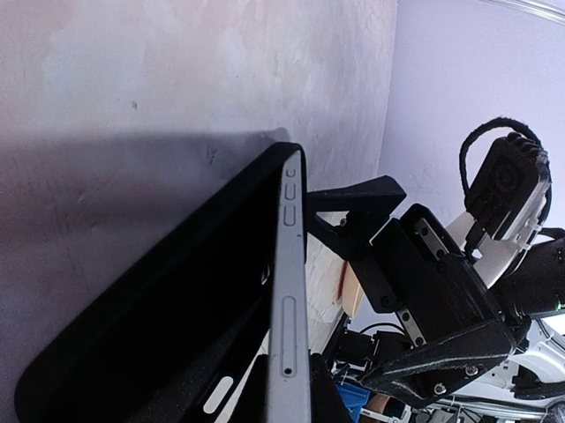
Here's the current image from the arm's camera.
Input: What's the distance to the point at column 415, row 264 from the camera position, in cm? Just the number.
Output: 18.7
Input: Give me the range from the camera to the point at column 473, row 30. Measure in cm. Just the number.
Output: 53.0
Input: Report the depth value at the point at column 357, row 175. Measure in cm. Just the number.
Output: 37.5
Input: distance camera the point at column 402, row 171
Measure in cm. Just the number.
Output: 64.9
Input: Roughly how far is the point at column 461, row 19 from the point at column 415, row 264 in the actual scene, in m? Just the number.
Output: 0.671
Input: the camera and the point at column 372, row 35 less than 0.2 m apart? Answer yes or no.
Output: No
